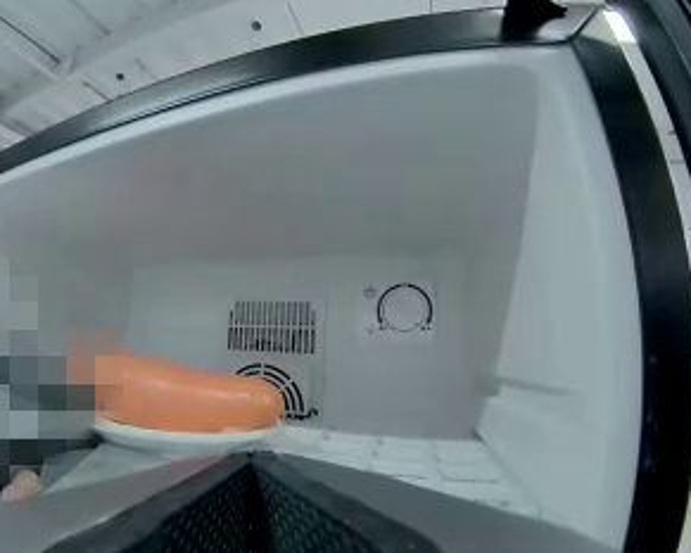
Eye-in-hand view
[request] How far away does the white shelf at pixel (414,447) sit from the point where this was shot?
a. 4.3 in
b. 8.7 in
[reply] b
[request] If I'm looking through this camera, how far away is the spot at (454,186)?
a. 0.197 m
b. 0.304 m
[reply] a
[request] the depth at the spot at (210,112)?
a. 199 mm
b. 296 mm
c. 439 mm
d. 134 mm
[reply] d
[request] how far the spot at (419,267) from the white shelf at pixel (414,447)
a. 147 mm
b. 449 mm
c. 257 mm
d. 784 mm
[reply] a
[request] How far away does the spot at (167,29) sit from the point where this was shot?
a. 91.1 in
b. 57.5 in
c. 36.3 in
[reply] b
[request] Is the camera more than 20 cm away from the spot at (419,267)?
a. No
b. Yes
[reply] b
